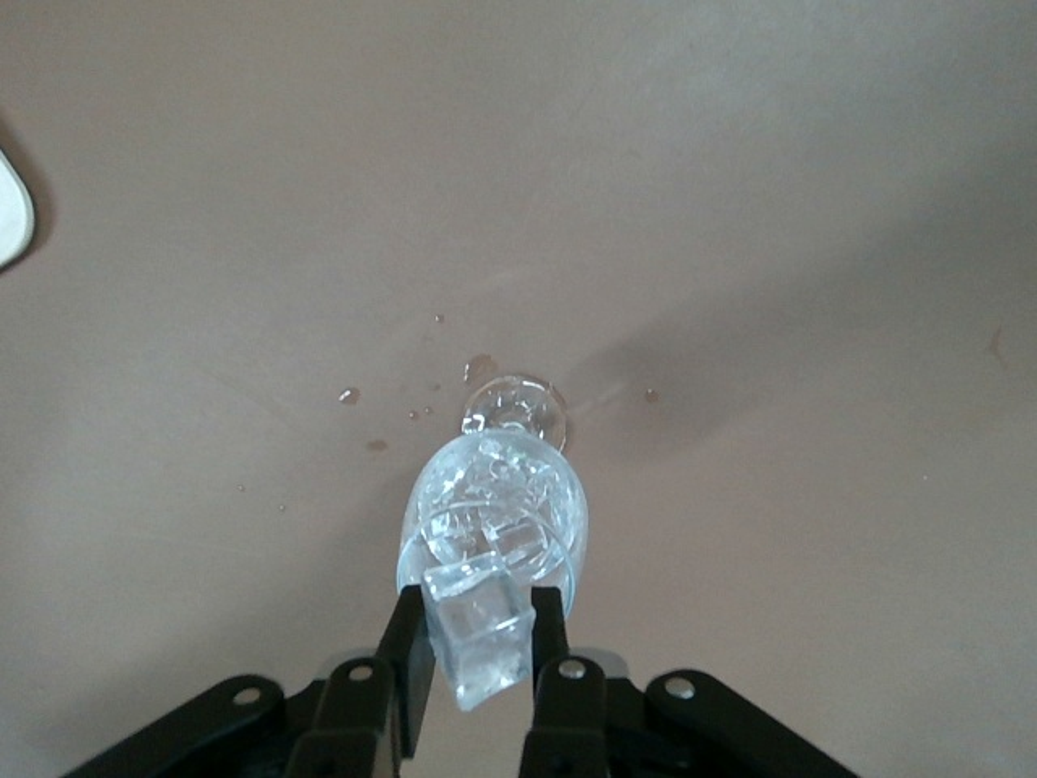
<question>width check, the ice located at column 480, row 615 vs 11 millimetres: is it wider
(Y/N)</question>
<answer>Y.</answer>
